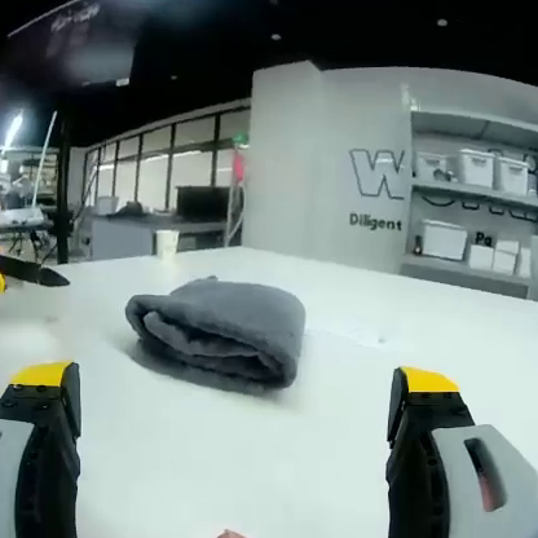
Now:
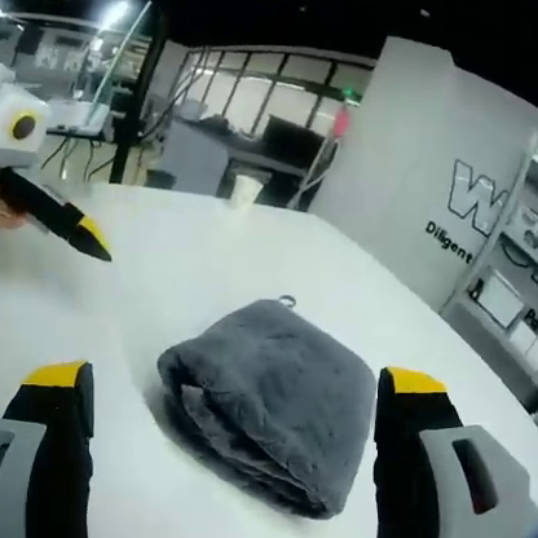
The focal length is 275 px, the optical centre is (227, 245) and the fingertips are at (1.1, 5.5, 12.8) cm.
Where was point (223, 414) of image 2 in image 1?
[174, 320]
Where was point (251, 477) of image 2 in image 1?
[216, 371]
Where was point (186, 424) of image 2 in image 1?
[157, 349]
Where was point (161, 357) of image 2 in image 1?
[126, 308]
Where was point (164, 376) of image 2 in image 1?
[132, 321]
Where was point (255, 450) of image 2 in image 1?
[204, 336]
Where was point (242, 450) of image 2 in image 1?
[195, 341]
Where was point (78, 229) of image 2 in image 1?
[43, 271]
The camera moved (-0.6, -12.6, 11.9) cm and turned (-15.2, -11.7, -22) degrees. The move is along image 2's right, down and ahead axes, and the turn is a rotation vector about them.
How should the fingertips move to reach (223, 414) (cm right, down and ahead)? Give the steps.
Match in image 1: (174, 320)
Lens distortion: too large to triangulate
Depth ≈ 16.2 cm
Right of the camera ≈ -0.3 cm
Down from the camera ≈ 11.5 cm
From the fingertips = (right, down, depth) − fingertips = (-0.3, 11.5, 16.2) − (1.1, 5.5, 12.8) = (-1.4, 6.0, 3.4) cm
If I closed now, would that point be between the fingertips? no
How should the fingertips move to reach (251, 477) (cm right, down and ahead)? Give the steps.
Match in image 1: (216, 371)
Lens distortion: too large to triangulate
Depth ≈ 16.2 cm
Right of the camera ≈ 1.9 cm
Down from the camera ≈ 18.8 cm
From the fingertips = (right, down, depth) − fingertips = (1.9, 18.8, 16.2) − (1.1, 5.5, 12.8) = (0.8, 13.3, 3.4) cm
If I closed now, would that point be between the fingertips? no
